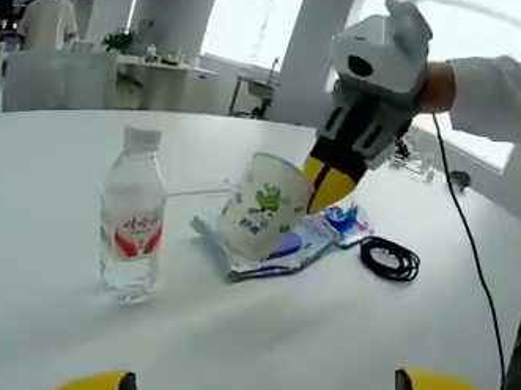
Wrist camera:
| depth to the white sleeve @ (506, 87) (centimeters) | 24.1 |
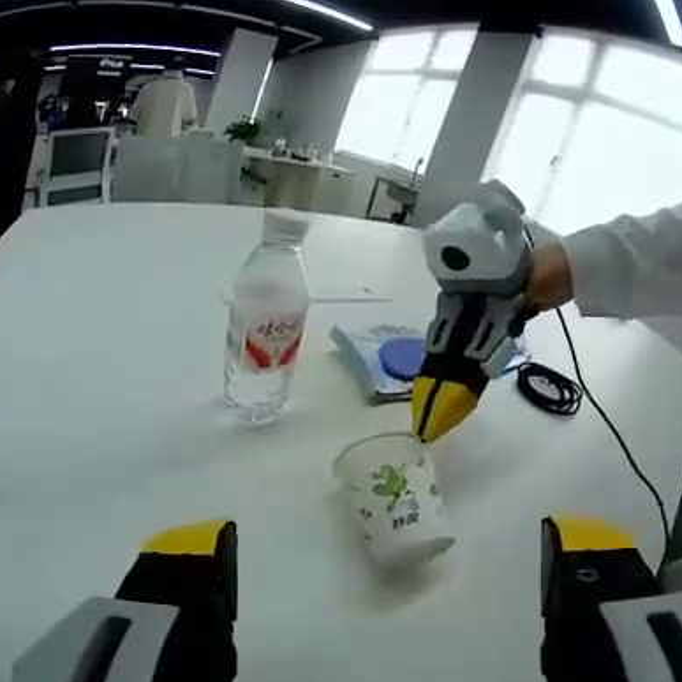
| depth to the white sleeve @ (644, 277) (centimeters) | 26.5 |
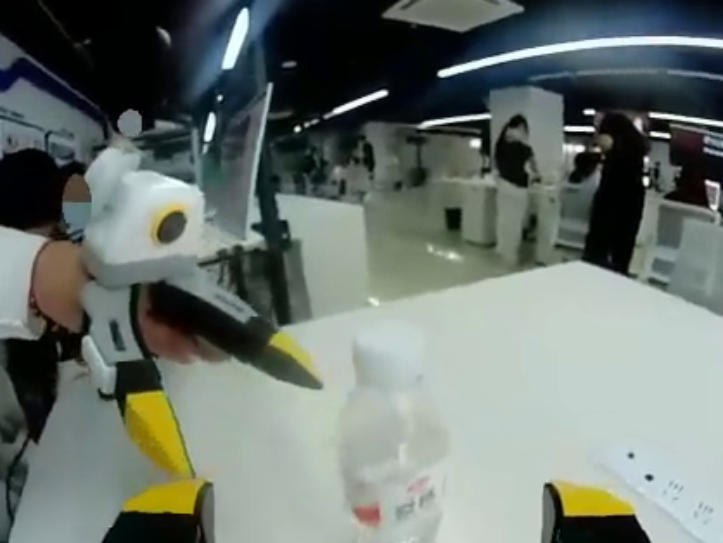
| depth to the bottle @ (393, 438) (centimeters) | 15.9 |
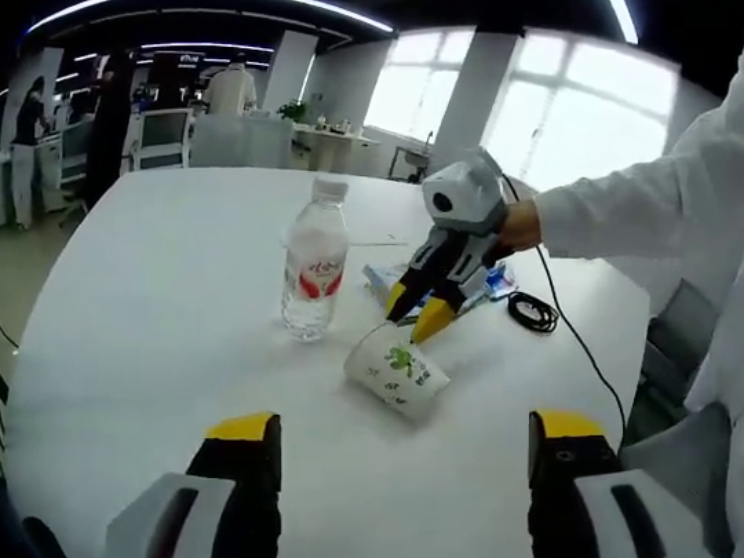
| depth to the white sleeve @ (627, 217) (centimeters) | 24.6 |
